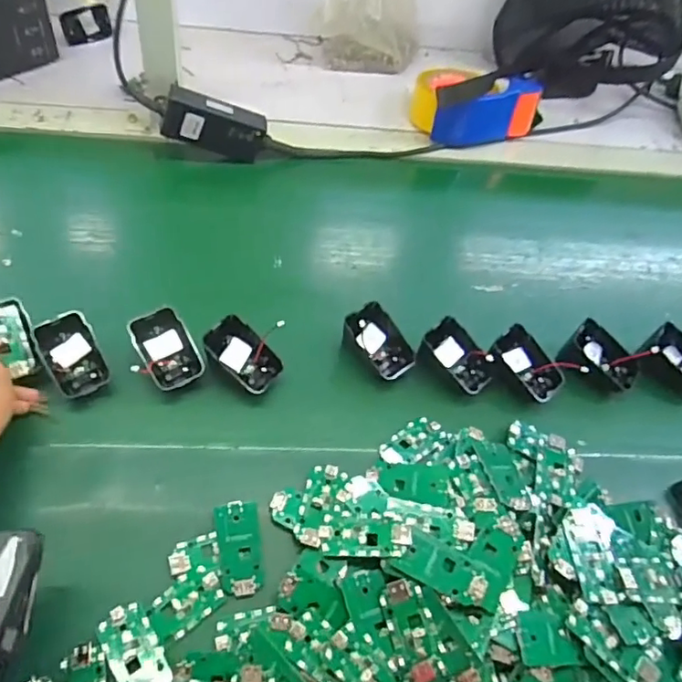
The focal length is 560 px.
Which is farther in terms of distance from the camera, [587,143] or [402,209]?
[402,209]

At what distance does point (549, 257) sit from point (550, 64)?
400mm

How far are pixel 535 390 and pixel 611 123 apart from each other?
51.9 cm

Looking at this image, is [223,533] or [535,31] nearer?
[223,533]

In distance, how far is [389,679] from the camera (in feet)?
1.213

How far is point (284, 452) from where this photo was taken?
0.455 metres

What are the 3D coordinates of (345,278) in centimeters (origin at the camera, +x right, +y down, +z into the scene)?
(0.6, -10.7, 97.3)

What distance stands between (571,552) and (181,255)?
0.677m

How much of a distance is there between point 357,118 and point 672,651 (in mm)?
662

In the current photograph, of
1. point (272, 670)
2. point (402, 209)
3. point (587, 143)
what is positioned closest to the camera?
point (272, 670)

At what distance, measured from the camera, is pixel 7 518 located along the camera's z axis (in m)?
0.417

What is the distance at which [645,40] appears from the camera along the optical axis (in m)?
0.841

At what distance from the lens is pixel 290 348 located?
100.9cm

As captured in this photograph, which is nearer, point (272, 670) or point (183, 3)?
point (272, 670)

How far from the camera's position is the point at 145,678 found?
351mm

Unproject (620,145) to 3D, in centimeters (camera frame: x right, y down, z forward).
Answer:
(37.8, -26.6, 79.7)

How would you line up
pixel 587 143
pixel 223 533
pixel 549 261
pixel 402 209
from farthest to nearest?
1. pixel 402 209
2. pixel 587 143
3. pixel 549 261
4. pixel 223 533

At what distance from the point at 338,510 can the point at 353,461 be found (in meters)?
0.051

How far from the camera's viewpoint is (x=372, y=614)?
38.6 cm

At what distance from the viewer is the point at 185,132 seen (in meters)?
0.623

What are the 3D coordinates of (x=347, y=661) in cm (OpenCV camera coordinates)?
(0.3, 20.7, 36.8)

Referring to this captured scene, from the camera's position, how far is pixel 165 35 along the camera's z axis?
1.918 ft

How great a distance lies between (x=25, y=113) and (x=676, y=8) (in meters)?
0.861
